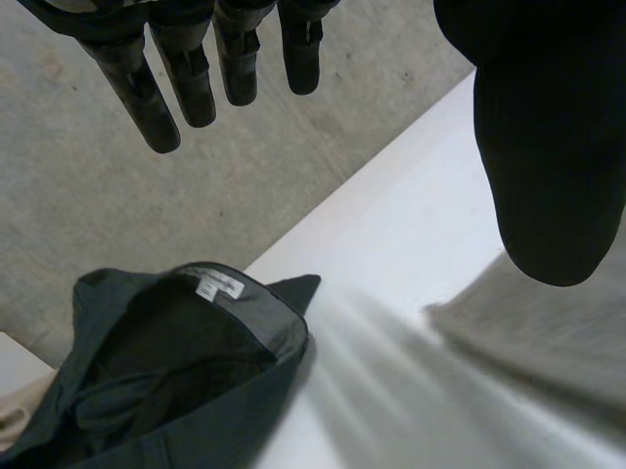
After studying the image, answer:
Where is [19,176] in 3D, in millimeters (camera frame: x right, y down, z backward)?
(-426, -89, -549)

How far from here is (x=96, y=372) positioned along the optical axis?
1.080 feet

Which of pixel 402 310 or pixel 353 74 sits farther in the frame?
pixel 353 74

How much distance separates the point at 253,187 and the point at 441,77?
0.417 metres

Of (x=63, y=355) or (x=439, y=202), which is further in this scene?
(x=63, y=355)

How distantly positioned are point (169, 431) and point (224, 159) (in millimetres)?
468

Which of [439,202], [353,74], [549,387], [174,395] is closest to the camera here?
[549,387]

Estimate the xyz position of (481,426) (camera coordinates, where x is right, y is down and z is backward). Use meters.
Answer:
(0.089, 0.101, -0.203)

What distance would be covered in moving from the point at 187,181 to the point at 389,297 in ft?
1.380

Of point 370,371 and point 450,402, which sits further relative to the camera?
point 370,371

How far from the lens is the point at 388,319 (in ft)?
1.023

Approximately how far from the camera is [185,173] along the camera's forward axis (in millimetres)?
619

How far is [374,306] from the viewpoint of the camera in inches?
13.28

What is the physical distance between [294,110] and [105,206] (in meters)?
0.343

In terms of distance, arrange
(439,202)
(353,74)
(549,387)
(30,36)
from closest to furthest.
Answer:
(549,387), (439,202), (30,36), (353,74)

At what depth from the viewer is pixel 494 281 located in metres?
0.273

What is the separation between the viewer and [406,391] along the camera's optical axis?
24.8 centimetres

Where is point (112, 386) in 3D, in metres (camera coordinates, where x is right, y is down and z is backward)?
(-0.162, 0.120, -0.306)

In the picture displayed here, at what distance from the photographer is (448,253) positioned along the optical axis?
0.329 meters

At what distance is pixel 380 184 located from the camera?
568 millimetres

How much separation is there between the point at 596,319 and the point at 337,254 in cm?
28.7

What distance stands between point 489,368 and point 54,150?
622 millimetres

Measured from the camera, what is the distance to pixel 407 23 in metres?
0.689
